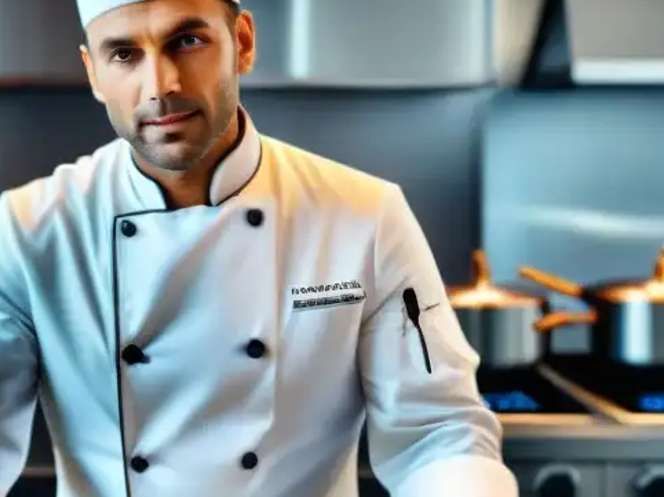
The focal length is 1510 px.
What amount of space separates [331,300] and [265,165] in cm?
25

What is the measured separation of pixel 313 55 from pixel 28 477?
120 centimetres

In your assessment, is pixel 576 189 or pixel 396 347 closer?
pixel 396 347

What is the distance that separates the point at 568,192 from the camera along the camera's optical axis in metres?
3.74

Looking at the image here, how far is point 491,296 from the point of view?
10.8 feet

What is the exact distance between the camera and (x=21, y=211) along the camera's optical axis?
2.23 m

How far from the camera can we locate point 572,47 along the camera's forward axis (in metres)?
3.42

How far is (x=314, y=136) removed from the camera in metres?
3.61

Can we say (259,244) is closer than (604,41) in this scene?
Yes

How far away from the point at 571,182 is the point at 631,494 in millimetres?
996

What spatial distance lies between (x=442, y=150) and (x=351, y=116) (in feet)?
0.77

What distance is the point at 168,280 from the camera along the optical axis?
2159 mm

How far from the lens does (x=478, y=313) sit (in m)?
3.27

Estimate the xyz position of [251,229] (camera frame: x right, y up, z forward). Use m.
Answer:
(-0.12, 0.03, 2.19)

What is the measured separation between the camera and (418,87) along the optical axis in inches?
139

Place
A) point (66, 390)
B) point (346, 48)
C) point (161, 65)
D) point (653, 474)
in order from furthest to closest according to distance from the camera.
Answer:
point (346, 48) > point (653, 474) > point (66, 390) > point (161, 65)

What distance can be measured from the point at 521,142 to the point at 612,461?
3.31 feet

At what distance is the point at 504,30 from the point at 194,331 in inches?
68.9

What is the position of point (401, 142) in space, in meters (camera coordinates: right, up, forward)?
(0.16, 0.25, 3.63)

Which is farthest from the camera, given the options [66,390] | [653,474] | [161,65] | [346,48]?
[346,48]

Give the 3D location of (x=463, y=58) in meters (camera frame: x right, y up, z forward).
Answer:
(0.30, 0.44, 3.52)

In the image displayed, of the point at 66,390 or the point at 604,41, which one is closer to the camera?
the point at 66,390

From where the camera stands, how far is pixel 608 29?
3472mm
